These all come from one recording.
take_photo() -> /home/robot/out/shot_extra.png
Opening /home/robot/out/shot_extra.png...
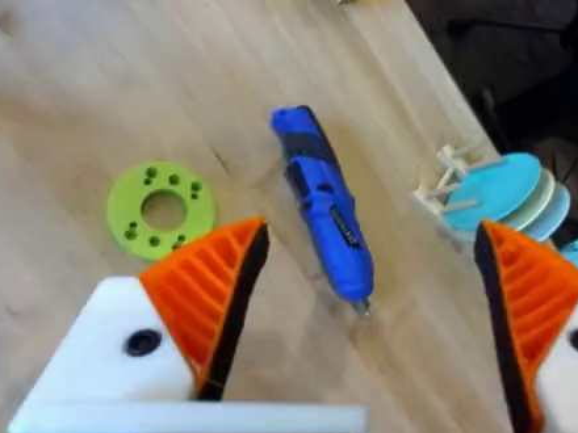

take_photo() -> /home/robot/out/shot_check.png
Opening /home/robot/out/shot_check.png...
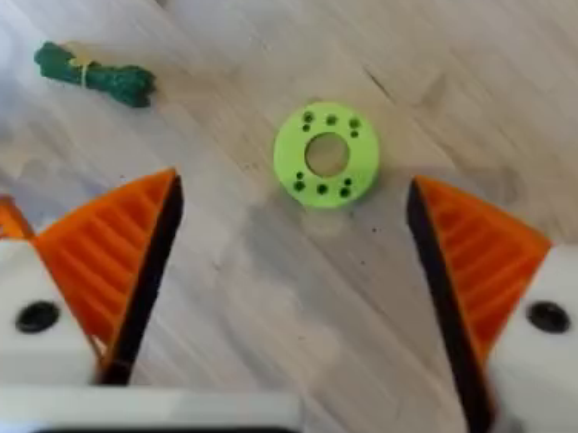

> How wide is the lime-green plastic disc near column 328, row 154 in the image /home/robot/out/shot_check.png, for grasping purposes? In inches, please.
3.4
